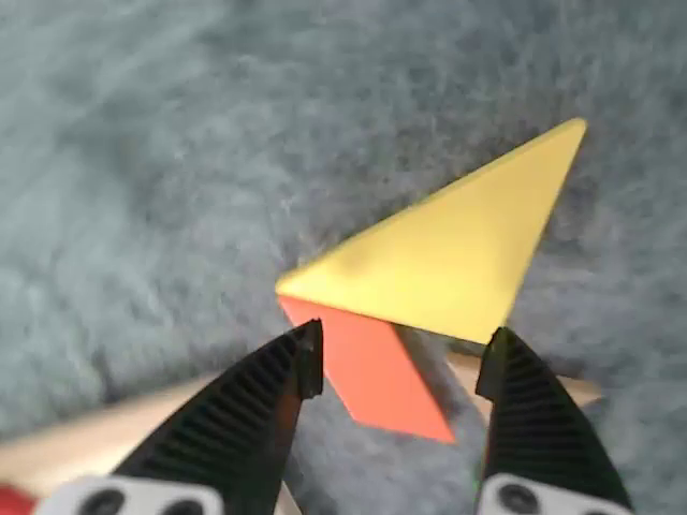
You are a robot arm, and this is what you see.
Say the depth of pixel (x=634, y=395). Use inches. Answer: around 6 in
Is pixel (x=134, y=414) set back farther from the camera than pixel (x=628, y=189)? Answer: yes
depth of pixel (x=678, y=284)
Use inches. Answer: around 6 in
Compare the depth of pixel (x=612, y=267) and pixel (x=188, y=374). Which is farther? Answer: pixel (x=188, y=374)
Give the depth of pixel (x=437, y=350) relative to the camera. Use inches. Answer: around 6 in
